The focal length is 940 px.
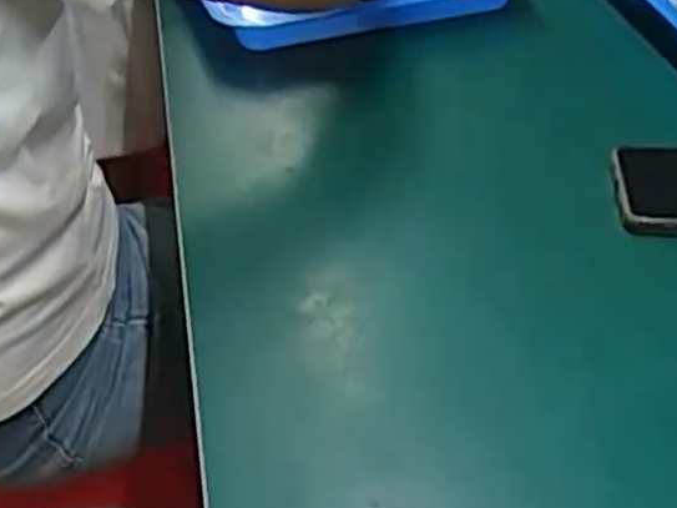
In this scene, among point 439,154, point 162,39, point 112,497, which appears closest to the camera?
point 439,154

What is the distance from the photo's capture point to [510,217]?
0.552 m

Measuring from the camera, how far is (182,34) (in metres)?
0.707

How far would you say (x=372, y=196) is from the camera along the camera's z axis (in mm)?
576

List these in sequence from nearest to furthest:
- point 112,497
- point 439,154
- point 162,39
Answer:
point 439,154, point 162,39, point 112,497

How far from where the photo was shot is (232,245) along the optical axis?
0.552 metres

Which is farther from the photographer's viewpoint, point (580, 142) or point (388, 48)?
point (388, 48)

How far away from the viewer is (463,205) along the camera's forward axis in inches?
22.13

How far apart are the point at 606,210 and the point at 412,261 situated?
0.395 feet

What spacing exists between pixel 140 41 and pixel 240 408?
74.4cm

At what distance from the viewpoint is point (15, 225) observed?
57.2 centimetres

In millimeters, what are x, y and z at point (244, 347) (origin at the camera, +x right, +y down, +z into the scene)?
(-48, 48, 477)

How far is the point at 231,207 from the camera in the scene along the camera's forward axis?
0.579 metres

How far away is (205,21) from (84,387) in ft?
0.929

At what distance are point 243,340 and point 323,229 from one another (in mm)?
104

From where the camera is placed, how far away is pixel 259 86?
67.0 cm

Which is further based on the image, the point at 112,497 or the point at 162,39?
the point at 112,497

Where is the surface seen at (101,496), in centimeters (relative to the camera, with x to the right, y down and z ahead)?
(-19.6, 20.0, 77.5)

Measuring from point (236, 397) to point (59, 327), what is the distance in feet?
0.731

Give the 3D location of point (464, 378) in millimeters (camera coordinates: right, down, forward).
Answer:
(61, 61, 456)

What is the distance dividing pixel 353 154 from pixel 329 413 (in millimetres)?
219

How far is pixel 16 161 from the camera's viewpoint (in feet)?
1.871
